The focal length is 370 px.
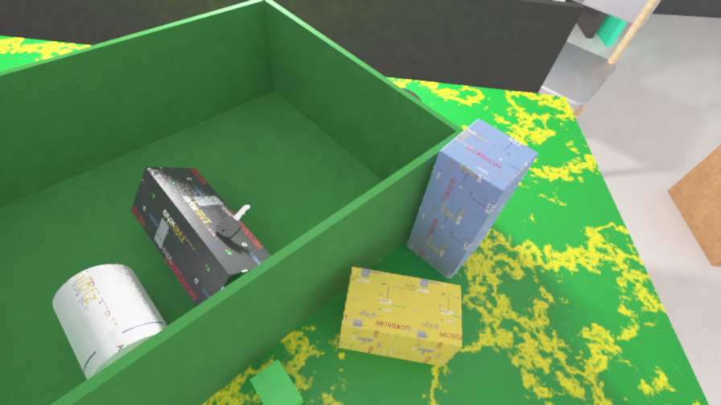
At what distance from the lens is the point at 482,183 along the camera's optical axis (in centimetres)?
36.1

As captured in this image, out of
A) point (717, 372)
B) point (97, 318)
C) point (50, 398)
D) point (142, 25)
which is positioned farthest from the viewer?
point (717, 372)

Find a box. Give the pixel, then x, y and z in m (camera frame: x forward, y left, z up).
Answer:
[401, 317], at (0.380, -0.043, -0.118)

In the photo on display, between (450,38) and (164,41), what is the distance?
589 mm

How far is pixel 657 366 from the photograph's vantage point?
17.65 inches

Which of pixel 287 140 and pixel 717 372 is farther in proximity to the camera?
pixel 717 372

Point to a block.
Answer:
(276, 386)

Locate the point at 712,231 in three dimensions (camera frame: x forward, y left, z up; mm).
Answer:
(1516, -1440, -120)

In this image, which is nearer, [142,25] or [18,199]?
[18,199]

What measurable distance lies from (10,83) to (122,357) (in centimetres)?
38.5

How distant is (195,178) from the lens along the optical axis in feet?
1.580

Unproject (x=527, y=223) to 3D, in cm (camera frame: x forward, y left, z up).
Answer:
(56.6, -25.5, -3.3)

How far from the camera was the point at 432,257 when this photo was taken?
1.616 ft

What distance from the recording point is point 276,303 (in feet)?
1.157

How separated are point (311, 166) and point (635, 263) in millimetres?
502

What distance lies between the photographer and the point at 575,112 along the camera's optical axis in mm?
1735

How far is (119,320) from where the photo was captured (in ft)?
1.159

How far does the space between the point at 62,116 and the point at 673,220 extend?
213.0 cm

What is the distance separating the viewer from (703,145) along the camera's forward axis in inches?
78.62
